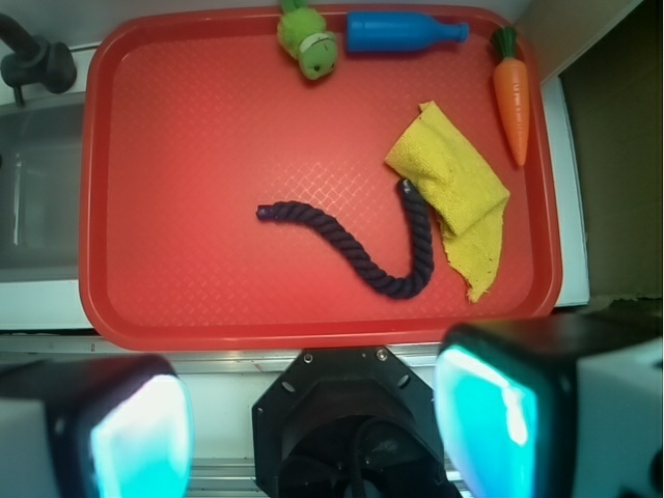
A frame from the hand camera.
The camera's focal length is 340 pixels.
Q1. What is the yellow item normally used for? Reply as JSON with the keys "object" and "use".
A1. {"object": "cloth", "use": "wiping and cleaning surfaces"}

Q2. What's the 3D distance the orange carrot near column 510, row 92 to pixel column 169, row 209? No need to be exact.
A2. 310 millimetres

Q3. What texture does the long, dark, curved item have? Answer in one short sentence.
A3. It has a twisted texture with spiralling strands.

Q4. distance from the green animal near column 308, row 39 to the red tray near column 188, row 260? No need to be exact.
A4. 210 millimetres

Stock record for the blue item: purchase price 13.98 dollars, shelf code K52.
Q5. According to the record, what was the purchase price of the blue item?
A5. 13.98 dollars

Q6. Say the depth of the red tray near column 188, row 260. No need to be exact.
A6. 289 millimetres

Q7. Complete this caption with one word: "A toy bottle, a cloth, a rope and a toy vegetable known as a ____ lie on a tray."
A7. carrot

